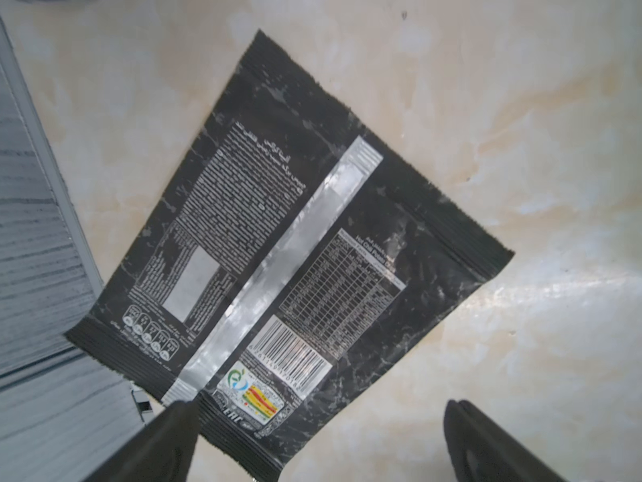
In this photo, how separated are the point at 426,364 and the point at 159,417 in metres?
0.130

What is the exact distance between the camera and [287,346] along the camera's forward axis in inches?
6.14

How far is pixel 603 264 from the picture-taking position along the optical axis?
0.425 feet

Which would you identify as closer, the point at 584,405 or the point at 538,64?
the point at 538,64

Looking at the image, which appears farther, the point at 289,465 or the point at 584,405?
the point at 289,465

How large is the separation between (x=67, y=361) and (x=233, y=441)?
0.122 meters

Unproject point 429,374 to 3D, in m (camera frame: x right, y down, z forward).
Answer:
(0.060, 0.070, 0.149)

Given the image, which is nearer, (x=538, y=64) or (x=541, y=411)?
(x=538, y=64)

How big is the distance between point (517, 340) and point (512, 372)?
1.8cm

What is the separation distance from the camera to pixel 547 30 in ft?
0.386

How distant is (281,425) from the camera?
0.542 ft

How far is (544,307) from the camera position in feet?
0.447

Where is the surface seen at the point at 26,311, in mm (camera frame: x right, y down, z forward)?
(-183, 41, 158)

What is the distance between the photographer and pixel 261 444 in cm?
16.9

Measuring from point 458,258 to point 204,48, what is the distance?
15.9cm

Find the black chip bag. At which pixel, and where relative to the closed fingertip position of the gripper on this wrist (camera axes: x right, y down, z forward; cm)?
[293, 250], offset (-1.2, -5.0, 5.3)

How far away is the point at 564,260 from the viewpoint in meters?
0.131

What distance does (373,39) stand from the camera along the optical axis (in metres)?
0.126
